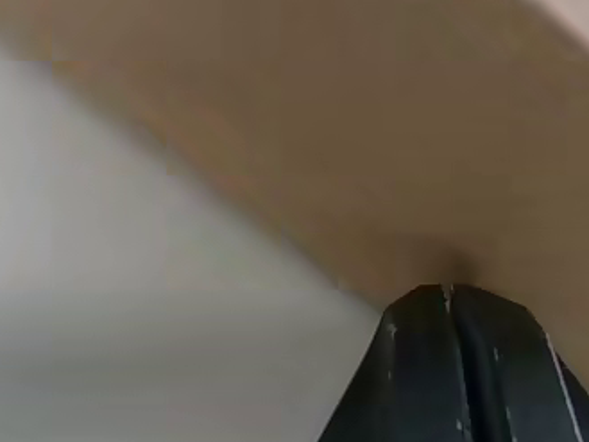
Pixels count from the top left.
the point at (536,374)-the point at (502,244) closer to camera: point at (536,374)
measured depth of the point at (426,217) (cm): 9
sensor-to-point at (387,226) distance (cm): 10
